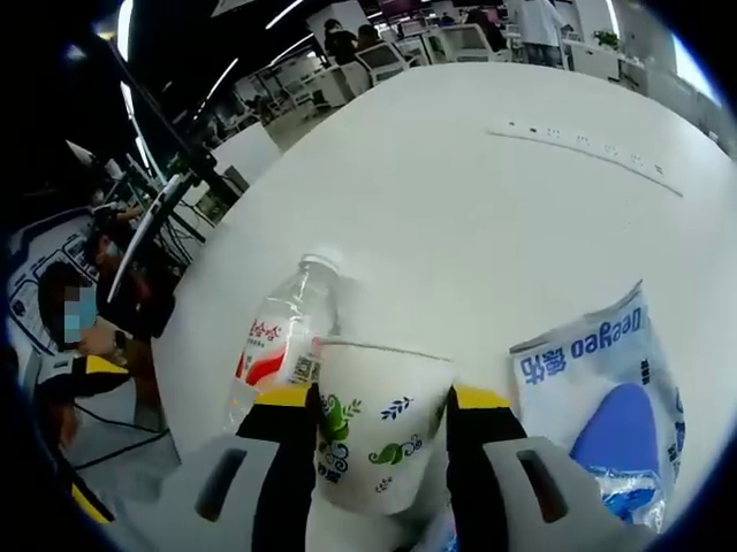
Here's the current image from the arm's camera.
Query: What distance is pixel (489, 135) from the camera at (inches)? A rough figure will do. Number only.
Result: 10
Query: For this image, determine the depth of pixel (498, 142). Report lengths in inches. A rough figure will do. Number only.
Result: 9
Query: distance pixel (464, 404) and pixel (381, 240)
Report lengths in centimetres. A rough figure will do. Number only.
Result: 16
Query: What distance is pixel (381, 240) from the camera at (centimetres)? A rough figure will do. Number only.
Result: 22
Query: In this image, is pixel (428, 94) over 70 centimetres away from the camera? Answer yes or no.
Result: No
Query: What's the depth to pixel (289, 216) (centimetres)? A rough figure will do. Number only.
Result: 31
